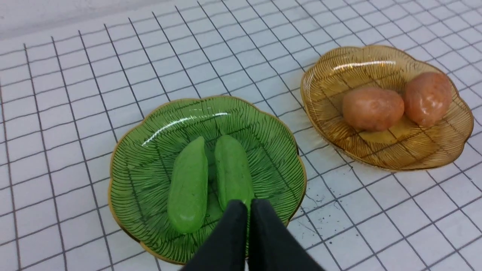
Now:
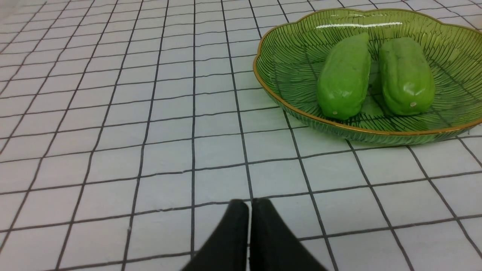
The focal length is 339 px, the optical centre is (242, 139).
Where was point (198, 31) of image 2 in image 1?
[45, 126]
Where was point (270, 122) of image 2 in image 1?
[134, 243]
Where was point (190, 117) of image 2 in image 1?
[60, 254]
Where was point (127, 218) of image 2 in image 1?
out of view
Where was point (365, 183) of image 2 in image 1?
out of view
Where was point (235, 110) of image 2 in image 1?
[101, 236]
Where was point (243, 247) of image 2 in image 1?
on the gripper
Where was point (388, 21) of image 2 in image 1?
[220, 112]
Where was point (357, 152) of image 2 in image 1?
hidden
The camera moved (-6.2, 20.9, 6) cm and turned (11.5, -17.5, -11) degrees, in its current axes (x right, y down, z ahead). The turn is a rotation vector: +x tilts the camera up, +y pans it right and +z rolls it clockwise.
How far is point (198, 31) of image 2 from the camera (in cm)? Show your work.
Same point in image 1: (45, 126)
Lens distortion: small
Without the rotation = (45, 126) rotated by (-11.5, 17.5, 11) degrees = (164, 168)
Disparity in y = 168 - 31 = 137 px
Pixels from centre = 168 - 139 = 29 px
Depth = (focal length · move down - pixels from centre · move ahead) / disparity = (339 · 20.9 - 29 · 6) / 137 = (7085.1 - 174) / 137 = 6911.1 / 137 = 50.4 cm
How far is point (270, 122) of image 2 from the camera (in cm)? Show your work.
Same point in image 1: (134, 243)
Lens distortion: small
Without the rotation = (134, 243) rotated by (-11.5, 17.5, 11) degrees = (212, 301)
Disparity in y = 301 - 122 = 179 px
Pixels from centre = 301 - 139 = 162 px
Depth = (focal length · move down - pixels from centre · move ahead) / disparity = (339 · 20.9 - 162 · 6) / 179 = (7085.1 - 972) / 179 = 6113.1 / 179 = 34.2 cm
